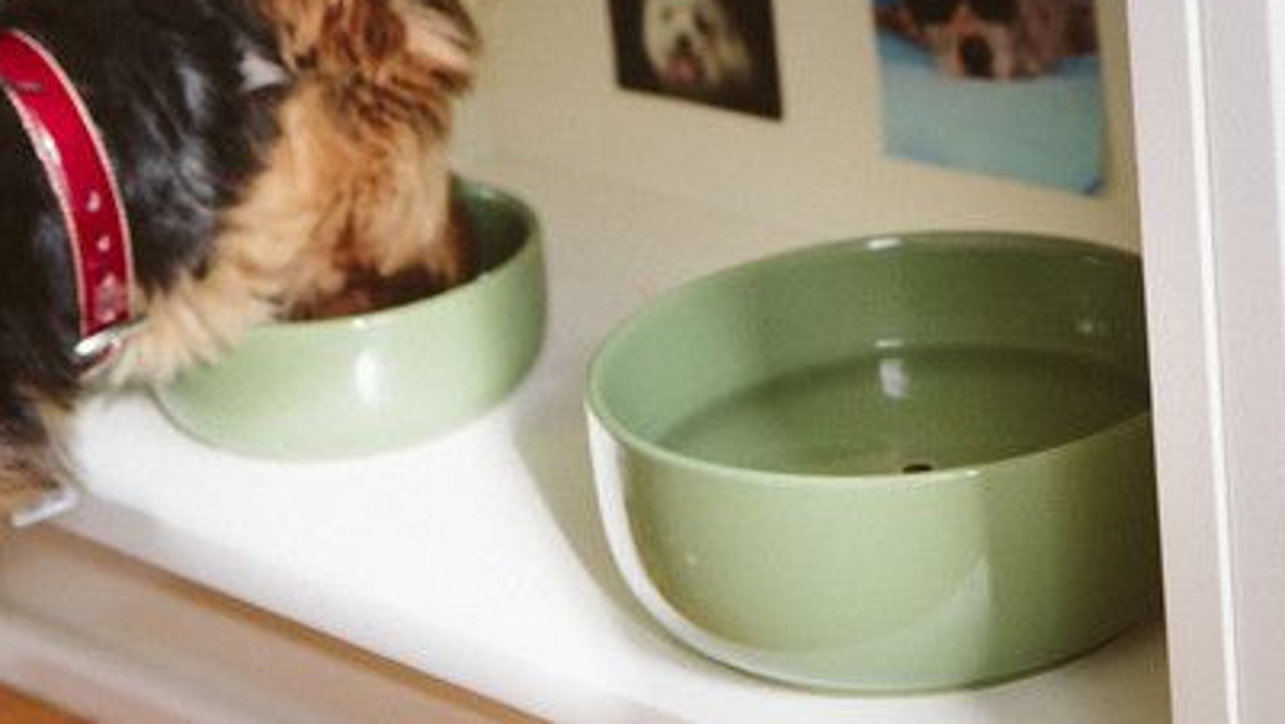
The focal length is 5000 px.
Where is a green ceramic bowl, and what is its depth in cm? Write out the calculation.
Position in the image: (889, 459)
Endpoints: (594, 472), (1152, 446)
Apparent size = sqrt((1152 - 594)^2 + (472 - 446)^2) = 559 px
Physical size: about 17.4 cm
Depth = focal length * physical size / apparent size = 5000 * 17.4 / 559 = 155.6 cm
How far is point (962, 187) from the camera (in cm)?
178.4
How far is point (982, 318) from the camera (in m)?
1.710
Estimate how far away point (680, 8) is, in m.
1.858
